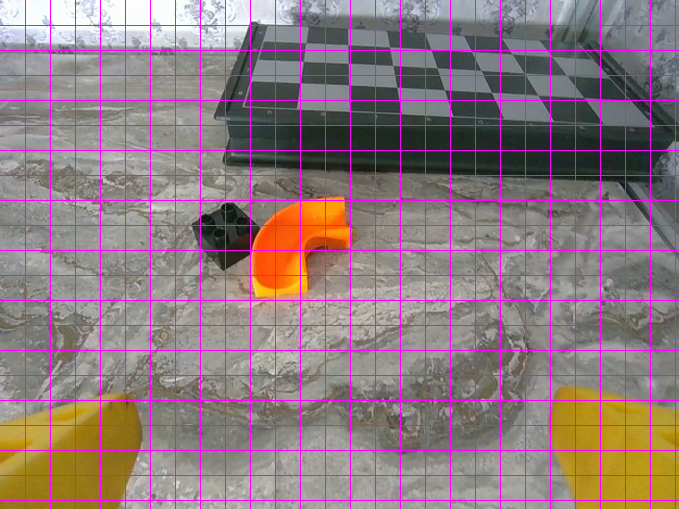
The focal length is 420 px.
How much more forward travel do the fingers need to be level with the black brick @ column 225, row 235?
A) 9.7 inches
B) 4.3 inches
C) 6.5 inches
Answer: C)
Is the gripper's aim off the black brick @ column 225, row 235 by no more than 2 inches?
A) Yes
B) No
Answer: B)
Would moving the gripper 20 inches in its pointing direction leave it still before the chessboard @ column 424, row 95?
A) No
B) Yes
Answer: A)
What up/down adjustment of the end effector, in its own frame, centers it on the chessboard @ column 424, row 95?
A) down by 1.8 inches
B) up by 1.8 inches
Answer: B)
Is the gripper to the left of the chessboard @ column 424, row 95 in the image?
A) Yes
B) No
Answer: A)
